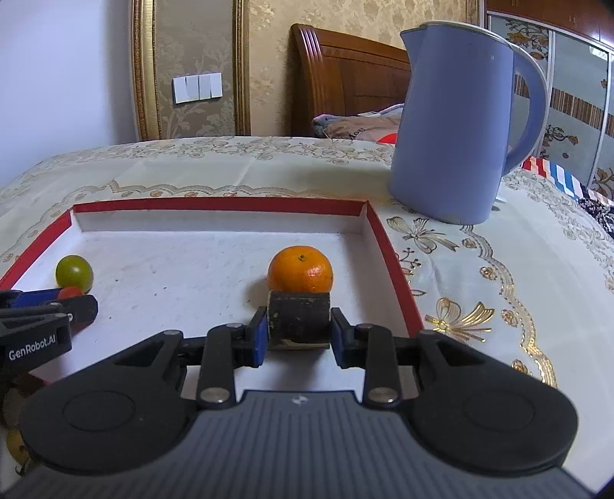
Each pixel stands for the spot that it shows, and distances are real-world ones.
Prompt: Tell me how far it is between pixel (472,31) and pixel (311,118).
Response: Just about 36.1 inches.

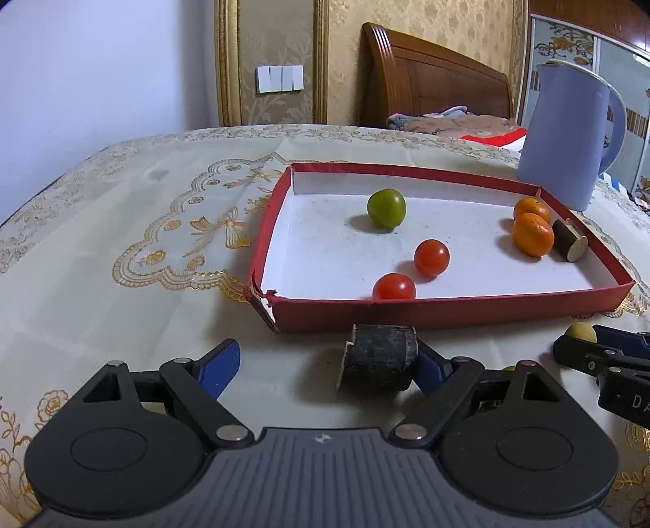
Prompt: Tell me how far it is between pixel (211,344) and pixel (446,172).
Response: Just about 11.2 inches.

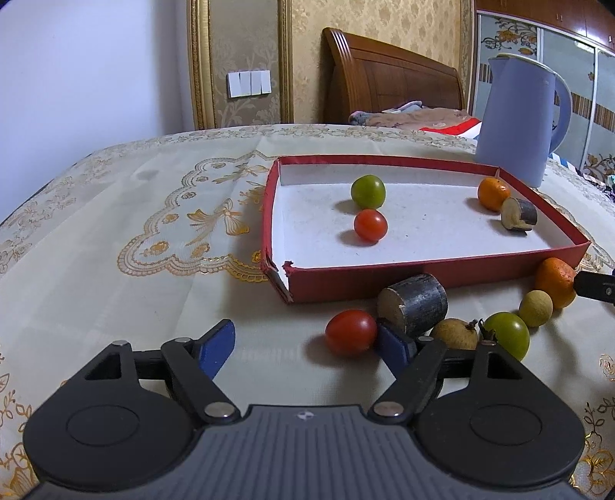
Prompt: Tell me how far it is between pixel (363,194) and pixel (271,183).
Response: Just about 3.4 inches.

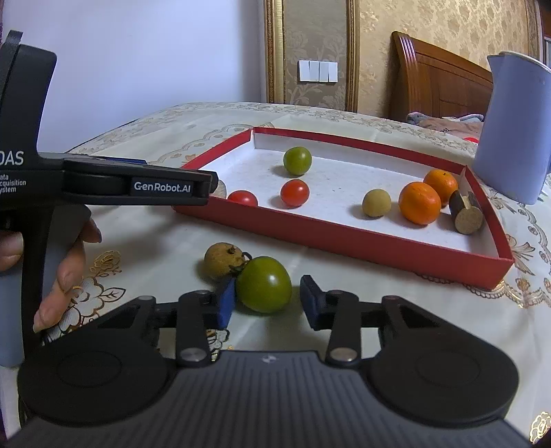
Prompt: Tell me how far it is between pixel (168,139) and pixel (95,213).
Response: Just about 10.2 inches.

